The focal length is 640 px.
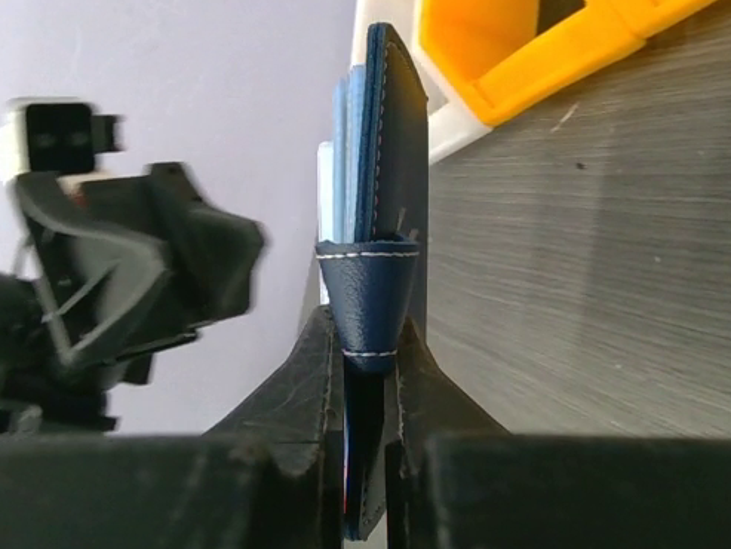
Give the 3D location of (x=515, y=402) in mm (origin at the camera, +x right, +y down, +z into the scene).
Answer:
(86, 73, 366)

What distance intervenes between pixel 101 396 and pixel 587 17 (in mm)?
339

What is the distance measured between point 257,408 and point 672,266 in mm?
240

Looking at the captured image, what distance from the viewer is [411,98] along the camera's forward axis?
13.7cm

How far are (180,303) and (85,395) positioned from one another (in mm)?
117

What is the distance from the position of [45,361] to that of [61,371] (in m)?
0.011

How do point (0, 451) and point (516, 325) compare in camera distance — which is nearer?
point (0, 451)

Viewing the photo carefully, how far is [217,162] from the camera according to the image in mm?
773

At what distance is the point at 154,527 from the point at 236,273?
27.7 centimetres

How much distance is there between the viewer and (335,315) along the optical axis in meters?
0.115

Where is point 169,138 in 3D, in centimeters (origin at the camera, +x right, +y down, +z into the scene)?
(-22.9, -15.9, 75.1)

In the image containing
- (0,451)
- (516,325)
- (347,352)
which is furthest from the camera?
(516,325)

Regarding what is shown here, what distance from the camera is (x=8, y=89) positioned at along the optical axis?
686 mm

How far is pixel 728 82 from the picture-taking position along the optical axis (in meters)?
0.263

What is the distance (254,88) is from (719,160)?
612 millimetres

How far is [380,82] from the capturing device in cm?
12.2

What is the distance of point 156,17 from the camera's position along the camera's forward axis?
723 millimetres

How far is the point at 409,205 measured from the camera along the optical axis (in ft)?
0.443

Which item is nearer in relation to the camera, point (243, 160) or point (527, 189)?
point (527, 189)

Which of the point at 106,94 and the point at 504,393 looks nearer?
the point at 504,393

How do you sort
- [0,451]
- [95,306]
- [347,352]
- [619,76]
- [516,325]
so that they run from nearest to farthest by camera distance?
[0,451] → [347,352] → [95,306] → [619,76] → [516,325]

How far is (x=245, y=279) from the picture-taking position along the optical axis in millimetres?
306

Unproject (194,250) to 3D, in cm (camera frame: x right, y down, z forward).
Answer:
(-8.3, -1.2, 31.4)
